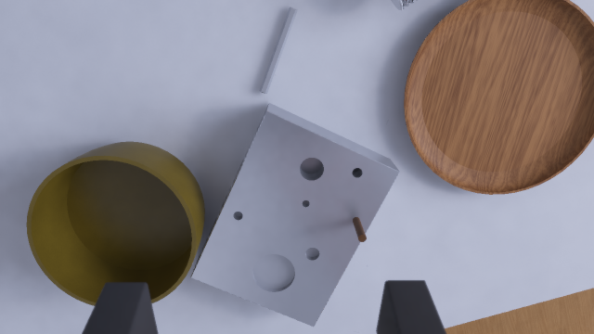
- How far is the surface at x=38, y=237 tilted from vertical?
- 0 degrees
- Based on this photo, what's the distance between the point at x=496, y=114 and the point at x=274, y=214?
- 6.4 inches
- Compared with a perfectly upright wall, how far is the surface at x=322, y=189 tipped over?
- 90 degrees
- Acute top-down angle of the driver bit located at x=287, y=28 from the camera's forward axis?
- 24 degrees
